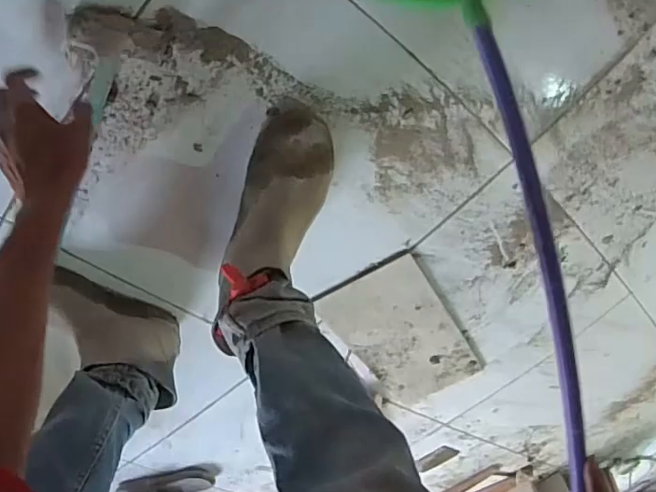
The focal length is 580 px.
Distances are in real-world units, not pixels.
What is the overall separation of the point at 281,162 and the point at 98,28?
0.829ft

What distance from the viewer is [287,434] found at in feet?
1.64

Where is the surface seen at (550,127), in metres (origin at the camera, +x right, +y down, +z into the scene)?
(0.315, -0.160, 0.748)

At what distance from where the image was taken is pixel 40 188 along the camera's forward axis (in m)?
0.46

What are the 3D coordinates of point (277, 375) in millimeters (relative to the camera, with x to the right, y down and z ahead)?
(-46, 122, 530)

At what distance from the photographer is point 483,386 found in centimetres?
115.4

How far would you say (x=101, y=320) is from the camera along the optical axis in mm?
783

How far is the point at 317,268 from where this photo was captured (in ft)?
2.75

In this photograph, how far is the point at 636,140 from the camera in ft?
2.60

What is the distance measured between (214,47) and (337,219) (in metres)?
0.30

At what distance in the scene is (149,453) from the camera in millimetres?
1162

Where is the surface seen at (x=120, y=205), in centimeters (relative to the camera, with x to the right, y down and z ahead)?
(-26.8, -5.2, 71.1)

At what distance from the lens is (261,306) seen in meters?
0.61

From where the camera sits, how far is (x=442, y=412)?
1.21 metres
